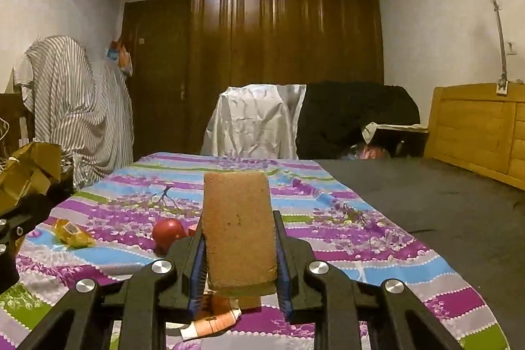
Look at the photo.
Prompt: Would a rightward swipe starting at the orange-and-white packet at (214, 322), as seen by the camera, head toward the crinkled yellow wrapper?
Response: no

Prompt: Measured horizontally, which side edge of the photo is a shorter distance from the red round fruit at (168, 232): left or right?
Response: left

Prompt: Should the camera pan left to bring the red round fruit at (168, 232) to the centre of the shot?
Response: yes

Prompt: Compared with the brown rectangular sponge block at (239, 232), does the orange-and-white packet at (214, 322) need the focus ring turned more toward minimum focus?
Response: no

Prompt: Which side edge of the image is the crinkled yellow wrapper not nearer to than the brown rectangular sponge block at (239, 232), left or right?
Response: right

